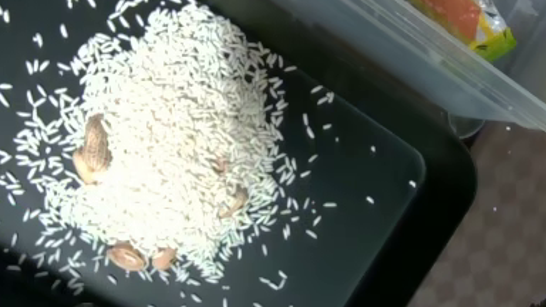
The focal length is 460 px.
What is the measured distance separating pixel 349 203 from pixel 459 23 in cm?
11.4

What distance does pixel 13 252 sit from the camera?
24.5 cm

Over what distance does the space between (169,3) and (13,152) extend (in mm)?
108

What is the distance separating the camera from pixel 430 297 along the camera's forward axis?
268 millimetres

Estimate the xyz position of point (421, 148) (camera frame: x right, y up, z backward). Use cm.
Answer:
(8.4, 0.3, -25.4)

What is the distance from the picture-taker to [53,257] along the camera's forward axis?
247mm

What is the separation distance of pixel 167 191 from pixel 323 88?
9.9 cm

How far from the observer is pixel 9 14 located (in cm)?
23.6

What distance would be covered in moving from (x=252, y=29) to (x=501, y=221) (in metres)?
0.184

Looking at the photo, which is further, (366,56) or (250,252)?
(250,252)

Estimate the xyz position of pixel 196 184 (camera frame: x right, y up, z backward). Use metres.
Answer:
(-0.039, -0.016, -0.248)

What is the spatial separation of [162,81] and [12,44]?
0.073 m

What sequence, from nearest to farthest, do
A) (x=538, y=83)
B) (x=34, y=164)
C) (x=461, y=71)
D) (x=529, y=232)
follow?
(x=461, y=71)
(x=538, y=83)
(x=34, y=164)
(x=529, y=232)

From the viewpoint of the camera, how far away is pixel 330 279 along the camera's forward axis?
26.1 cm

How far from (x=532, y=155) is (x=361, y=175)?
108 millimetres

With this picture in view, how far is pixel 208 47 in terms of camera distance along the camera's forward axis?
244 mm

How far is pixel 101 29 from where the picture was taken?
239mm

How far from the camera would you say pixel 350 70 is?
0.235m

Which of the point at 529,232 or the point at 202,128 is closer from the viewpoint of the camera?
the point at 202,128

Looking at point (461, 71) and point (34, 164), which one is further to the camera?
point (34, 164)

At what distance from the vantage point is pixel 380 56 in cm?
21.2

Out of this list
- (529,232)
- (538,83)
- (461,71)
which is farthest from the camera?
(529,232)

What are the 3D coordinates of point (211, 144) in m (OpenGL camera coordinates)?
(-0.032, 0.005, -0.247)
